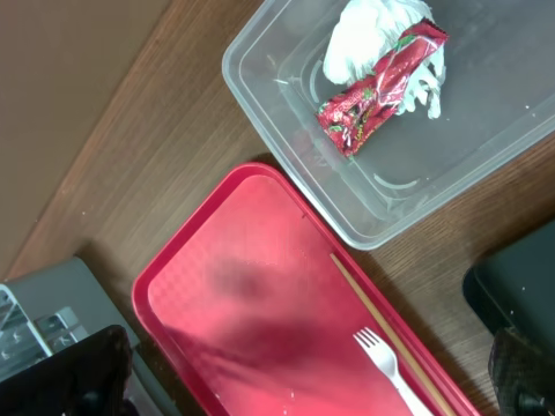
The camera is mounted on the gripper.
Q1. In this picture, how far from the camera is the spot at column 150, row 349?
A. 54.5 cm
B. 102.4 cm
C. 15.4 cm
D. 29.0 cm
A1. A

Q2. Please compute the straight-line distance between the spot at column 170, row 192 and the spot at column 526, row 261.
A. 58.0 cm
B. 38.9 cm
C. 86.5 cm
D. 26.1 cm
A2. B

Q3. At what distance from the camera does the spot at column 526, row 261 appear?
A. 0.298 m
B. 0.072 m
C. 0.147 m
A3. A

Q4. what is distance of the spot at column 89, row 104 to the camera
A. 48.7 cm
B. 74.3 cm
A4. A

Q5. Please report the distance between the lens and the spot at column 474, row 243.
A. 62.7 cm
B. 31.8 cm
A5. B

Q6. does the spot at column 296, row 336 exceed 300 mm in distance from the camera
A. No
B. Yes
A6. B

